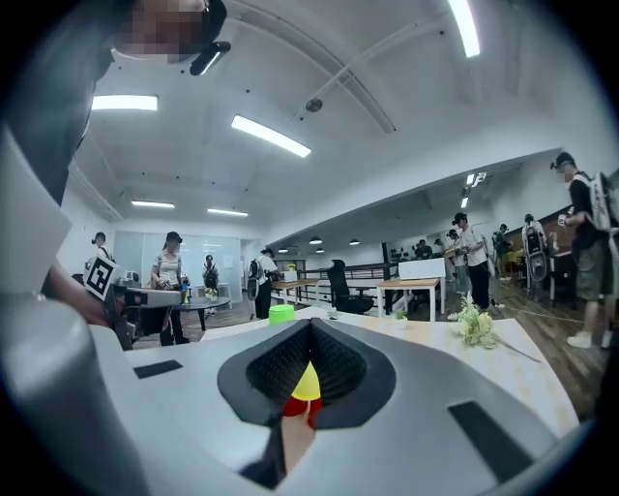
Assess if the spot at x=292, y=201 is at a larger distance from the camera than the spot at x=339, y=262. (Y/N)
Y
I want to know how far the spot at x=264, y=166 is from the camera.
about 3.38 m
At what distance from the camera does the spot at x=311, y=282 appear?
about 3.26 m
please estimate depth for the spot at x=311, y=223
about 3.83 m
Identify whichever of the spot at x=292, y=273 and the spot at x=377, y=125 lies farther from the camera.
the spot at x=292, y=273
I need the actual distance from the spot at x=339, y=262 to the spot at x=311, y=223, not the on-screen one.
about 1.72 m
